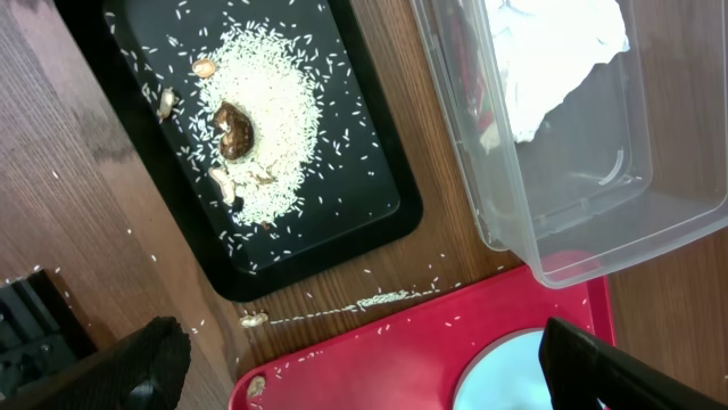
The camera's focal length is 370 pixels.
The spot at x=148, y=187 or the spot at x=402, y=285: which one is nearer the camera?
The spot at x=148, y=187.
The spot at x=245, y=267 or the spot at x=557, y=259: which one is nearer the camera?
The spot at x=557, y=259.
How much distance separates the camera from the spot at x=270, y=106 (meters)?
0.313 m.
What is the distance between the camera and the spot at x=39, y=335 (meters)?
0.313 m.
